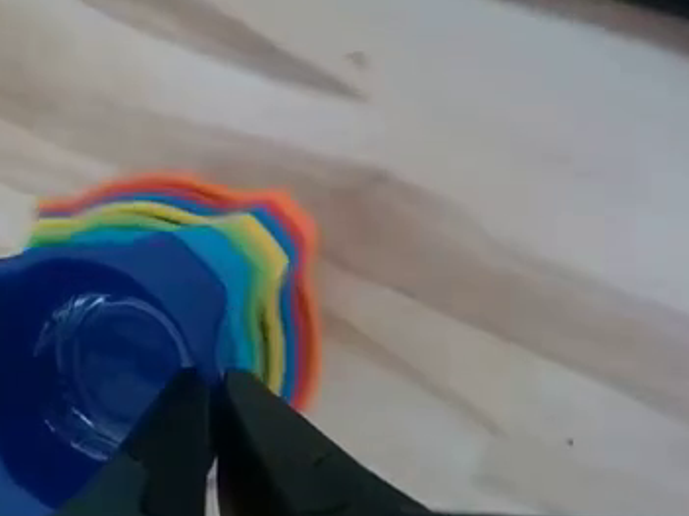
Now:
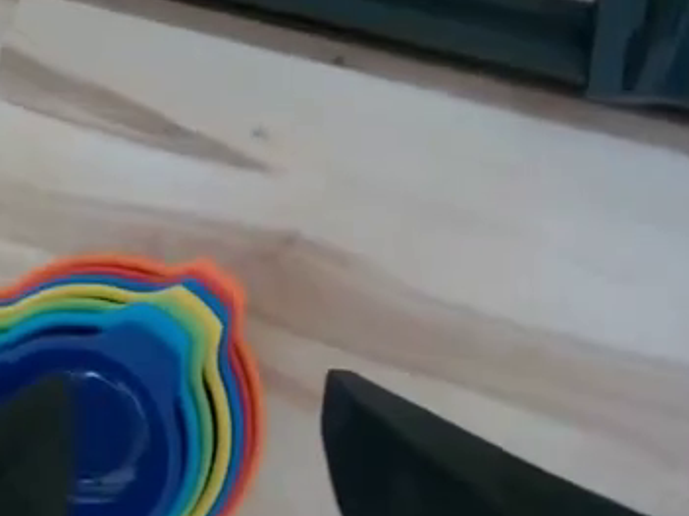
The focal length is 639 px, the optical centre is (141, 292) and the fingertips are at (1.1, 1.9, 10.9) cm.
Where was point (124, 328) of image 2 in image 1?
[165, 249]
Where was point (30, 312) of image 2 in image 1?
[86, 226]
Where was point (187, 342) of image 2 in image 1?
[244, 273]
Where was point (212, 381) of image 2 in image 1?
[269, 317]
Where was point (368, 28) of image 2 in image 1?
out of view
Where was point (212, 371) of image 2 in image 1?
[271, 307]
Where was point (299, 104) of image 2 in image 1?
[406, 28]
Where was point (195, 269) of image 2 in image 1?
[266, 199]
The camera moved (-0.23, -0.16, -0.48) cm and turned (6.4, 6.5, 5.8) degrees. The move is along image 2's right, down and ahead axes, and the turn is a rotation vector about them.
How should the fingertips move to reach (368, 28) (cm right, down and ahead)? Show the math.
Same point in image 1: out of view, so can't triangulate
Depth by eye ~ 19.6 cm
Right of the camera = (x - centre x) * depth / focal length = (368 - 141) * 19.6 / 639 = 7.0 cm
Down from the camera = (y - centre y) * depth / focal length = (28 - 292) * 19.6 / 639 = -8.1 cm
Offset = (right, down, depth) - fingertips = (7.0, -8.1, 19.6) - (1.1, 1.9, 10.9) = (5.9, -10.0, 8.7) cm
If I closed now, would that point be between the fingertips? no
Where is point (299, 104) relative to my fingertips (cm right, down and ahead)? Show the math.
Same point in image 1: (406, 28)
Lens distortion: small
Corrected for the turn = (406, 28) rotated by (-6.4, -6.5, -5.8) degrees = (294, 96)
Shift in y = 96 - 104 = -8 px, too small to triangulate
Depth by eye ~ 21.4 cm
Right of the camera = (x - centre x) * depth / focal length = (299 - 141) * 21.4 / 639 = 5.3 cm
Down from the camera = (y - centre y) * depth / focal length = (104 - 292) * 21.4 / 639 = -6.3 cm
Offset = (right, down, depth) - fingertips = (5.3, -6.3, 21.4) - (1.1, 1.9, 10.9) = (4.2, -8.2, 10.5) cm
If I closed now, would that point be between the fingertips? no
